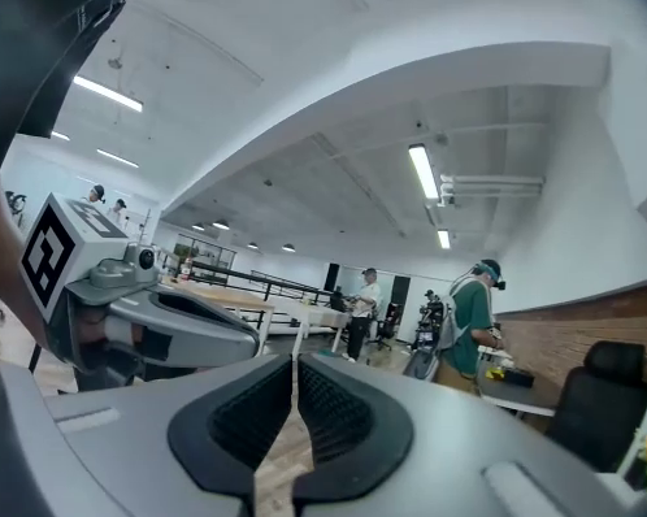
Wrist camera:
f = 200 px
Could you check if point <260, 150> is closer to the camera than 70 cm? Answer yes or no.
no
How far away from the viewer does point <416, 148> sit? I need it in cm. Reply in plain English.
Point <416, 148> sits 211.7 cm from the camera.
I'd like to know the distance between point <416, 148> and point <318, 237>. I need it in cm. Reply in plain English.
Measured point to point, point <416, 148> and point <318, 237> are 434.7 cm apart.
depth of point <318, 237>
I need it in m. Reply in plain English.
From where the picture was taken, point <318, 237> is about 6.224 m away.
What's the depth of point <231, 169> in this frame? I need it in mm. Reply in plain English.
From the lens, point <231, 169> is about 1944 mm away.
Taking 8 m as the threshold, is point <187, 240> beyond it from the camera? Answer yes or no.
no
